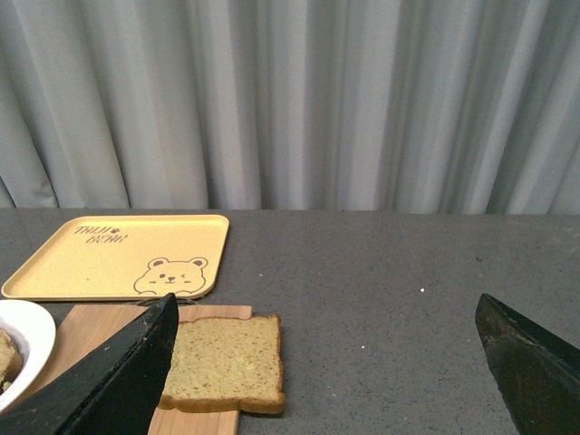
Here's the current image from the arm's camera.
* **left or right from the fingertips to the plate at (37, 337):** left
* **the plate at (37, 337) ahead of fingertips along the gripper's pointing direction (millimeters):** 211
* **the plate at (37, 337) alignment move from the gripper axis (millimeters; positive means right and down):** (-299, 250)
